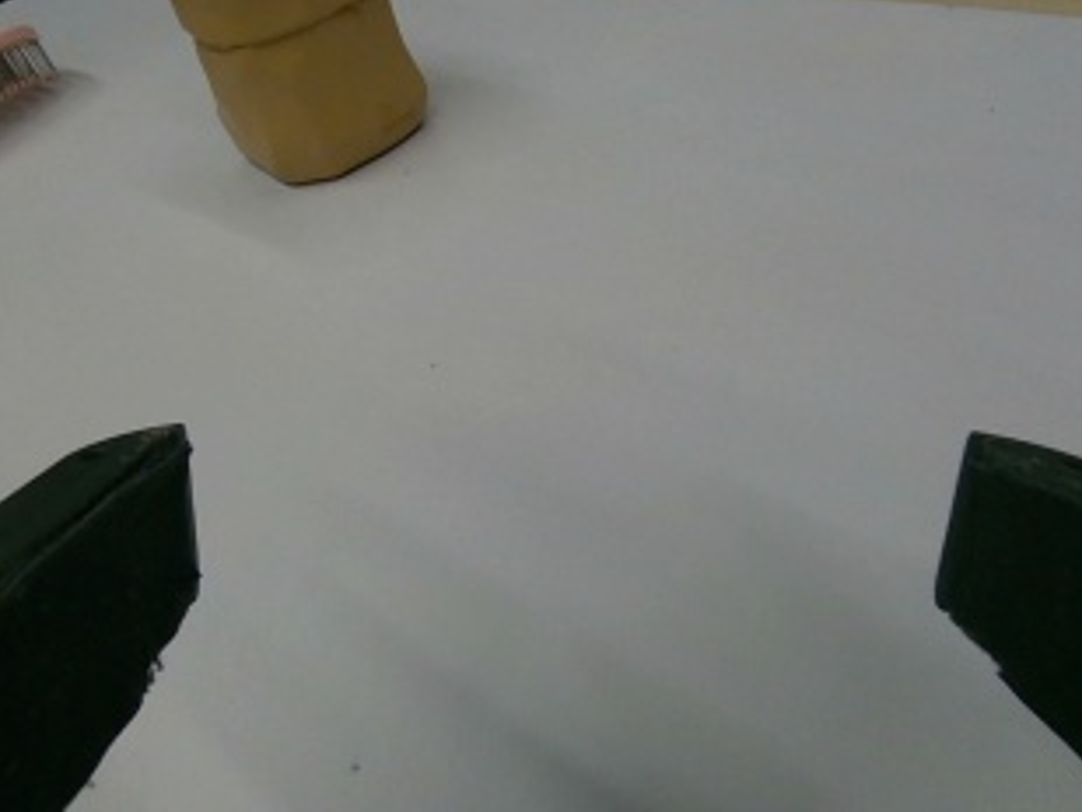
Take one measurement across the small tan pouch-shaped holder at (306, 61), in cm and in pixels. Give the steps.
Real span ≈ 7.3 cm
Opposite edges: (216, 90), (393, 14)
Span in pixels = √((393 - 216)² + (90 - 14)²) = 193 px
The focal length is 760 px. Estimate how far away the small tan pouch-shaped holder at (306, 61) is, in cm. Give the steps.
Depth = focal length × real span / span in pixels = 760 × 7.3 / 193 = 28.7 cm
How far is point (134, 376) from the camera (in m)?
0.24
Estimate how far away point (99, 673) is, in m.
0.07
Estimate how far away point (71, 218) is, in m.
0.32
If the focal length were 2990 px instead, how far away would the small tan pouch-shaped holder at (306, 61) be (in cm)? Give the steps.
Depth = focal length × real span / span in pixels = 2990 × 7.3 / 193 = 113.1 cm
